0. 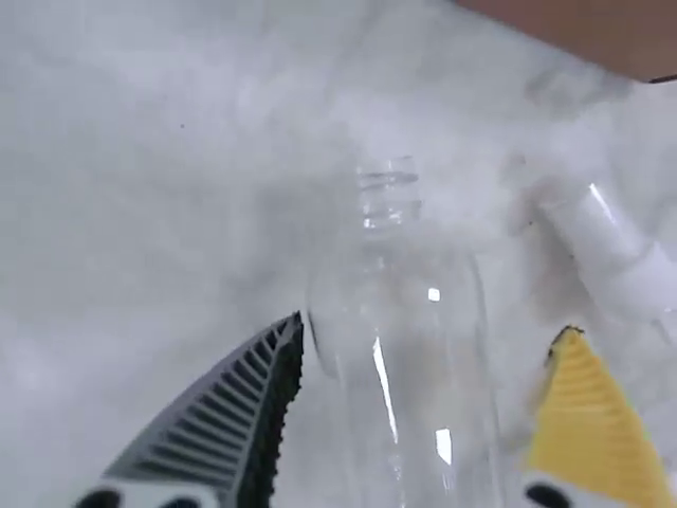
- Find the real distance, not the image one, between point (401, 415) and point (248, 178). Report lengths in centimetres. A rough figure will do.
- 9 cm
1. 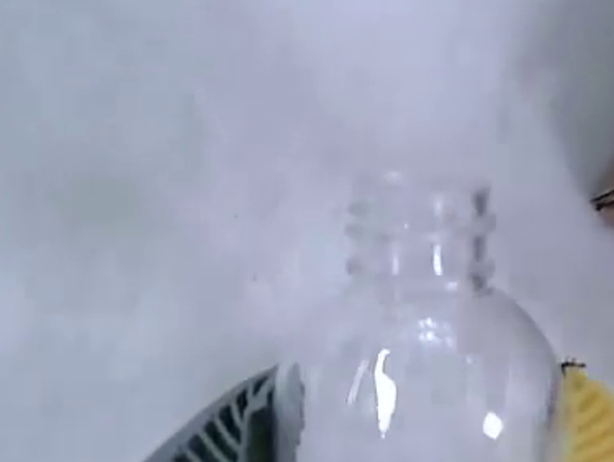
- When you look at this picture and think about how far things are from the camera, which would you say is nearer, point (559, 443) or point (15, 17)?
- Point (559, 443)
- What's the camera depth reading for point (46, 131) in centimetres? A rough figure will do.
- 17 cm
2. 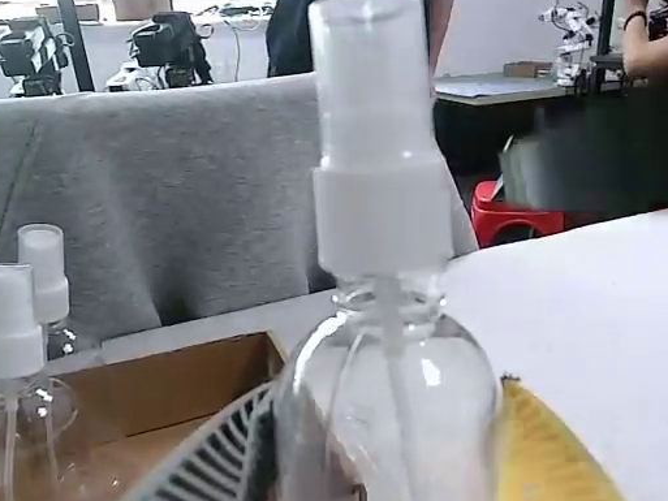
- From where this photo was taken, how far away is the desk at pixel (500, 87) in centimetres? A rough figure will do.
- 191 cm
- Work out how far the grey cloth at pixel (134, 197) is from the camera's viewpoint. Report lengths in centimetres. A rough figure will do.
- 42 cm
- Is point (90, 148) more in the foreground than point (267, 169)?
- Yes
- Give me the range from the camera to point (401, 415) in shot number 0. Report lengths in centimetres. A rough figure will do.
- 15 cm
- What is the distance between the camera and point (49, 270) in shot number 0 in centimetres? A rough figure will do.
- 13 cm
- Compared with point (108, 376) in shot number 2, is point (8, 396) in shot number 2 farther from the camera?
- No
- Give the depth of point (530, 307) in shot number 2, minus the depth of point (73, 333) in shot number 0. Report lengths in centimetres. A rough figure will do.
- 34 cm
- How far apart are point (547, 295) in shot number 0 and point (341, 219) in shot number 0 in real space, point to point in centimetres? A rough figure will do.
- 7 cm
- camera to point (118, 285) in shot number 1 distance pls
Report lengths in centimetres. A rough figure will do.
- 17 cm
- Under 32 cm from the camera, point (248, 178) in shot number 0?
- Yes
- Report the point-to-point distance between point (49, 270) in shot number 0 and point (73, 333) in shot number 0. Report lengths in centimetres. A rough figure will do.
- 2 cm
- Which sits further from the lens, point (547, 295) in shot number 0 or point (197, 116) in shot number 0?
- Point (547, 295) in shot number 0
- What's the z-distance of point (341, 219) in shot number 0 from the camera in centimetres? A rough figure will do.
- 14 cm
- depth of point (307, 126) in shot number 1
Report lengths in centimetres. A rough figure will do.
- 17 cm
